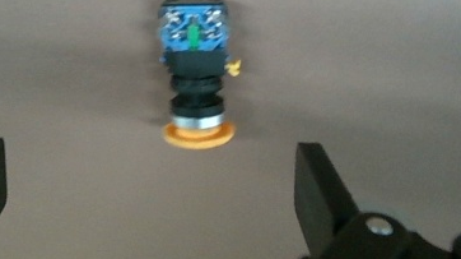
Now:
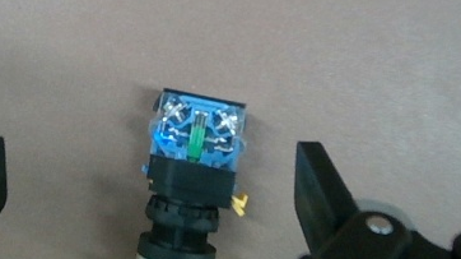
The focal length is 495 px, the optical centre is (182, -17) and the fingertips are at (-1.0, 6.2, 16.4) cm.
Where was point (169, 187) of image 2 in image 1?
[181, 70]
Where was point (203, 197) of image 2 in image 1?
[206, 71]
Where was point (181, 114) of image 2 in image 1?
[178, 19]
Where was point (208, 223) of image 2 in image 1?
[214, 86]
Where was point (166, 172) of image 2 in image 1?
[177, 61]
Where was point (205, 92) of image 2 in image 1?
out of view
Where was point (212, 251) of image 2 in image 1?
[220, 101]
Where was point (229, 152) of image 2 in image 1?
[219, 37]
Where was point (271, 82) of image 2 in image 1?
out of view
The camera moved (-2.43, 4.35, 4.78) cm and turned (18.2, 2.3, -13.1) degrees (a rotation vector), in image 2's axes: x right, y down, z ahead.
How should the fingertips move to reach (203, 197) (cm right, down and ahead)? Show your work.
In image 1: (206, 71)
Lens distortion: small
Corrected for the turn = (206, 71) rotated by (-18.2, -2.3, 13.1) degrees = (145, 249)
Parallax in x = 145 − 203 = -58 px
Pixels from centre = 145 − 182 = -37 px
Depth = (focal length × move right − pixels from centre × move ahead) / parallax = (495 × (-2.43) − (-37) × 4.78) / (-58) = (-1202.85 − (-176.86)) / (-58) = -1025.99 / (-58) = 17.7 cm
Right of the camera = (x − centre x) × depth / focal length = (203 − 182) × 17.7 / 495 = 0.8 cm
Down from the camera = (y − centre y) × depth / focal length = (197 − (-17)) × 17.7 / 495 = 7.7 cm
Offset = (right, down, depth) − fingertips = (0.8, 7.7, 17.7) − (-1.0, 6.2, 16.4) = (1.8, 1.5, 1.3) cm
Between the fingers? maybe
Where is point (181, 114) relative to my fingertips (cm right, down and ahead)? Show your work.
In image 1: (178, 19)
Lens distortion: small
Corrected for the turn = (178, 19) rotated by (-18.2, -2.3, 13.1) degrees = (129, 181)
Parallax in y = 181 − 114 = 67 px
Pixels from centre = 181 − (-17) = 198 px
Depth = (focal length × move down − pixels from centre × move ahead) / parallax = (495 × 4.35 − 198 × 4.78) / 67 = (2153.25 − 946.44) / 67 = 1206.81 / 67 = 18.0 cm
Right of the camera = (x − centre x) × depth / focal length = (181 − 182) × 18.0 / 495 = 0.0 cm
Down from the camera = (y − centre y) × depth / focal length = (114 − (-17)) × 18.0 / 495 = 4.8 cm
Offset = (right, down, depth) − fingertips = (0.0, 4.8, 18.0) − (-1.0, 6.2, 16.4) = (1.0, -1.4, 1.6) cm
Between the fingers? no
